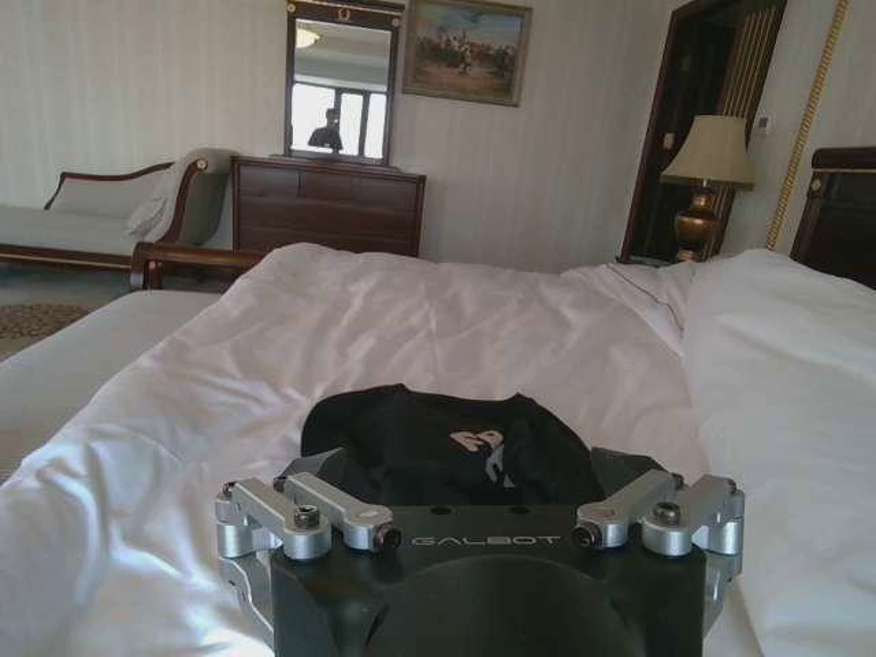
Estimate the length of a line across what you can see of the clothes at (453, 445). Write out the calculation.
Real span ≈ 35.7 cm
Endpoints: (301, 445), (585, 445)
Span in the image = 585 - 301 = 284 px
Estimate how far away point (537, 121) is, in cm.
370.4
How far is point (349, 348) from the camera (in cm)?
97.5
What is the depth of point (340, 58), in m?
3.432
